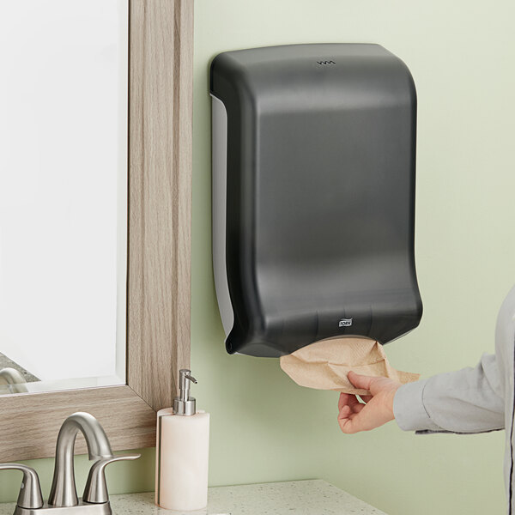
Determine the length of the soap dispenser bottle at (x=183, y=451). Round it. Approx. 0.2 m.
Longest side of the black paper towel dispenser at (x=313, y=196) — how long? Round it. Approx. 0.4 m.
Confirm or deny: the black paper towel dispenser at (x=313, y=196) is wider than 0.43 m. No.
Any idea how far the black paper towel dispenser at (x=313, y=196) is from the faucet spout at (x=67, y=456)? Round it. Approx. 0.5 m.
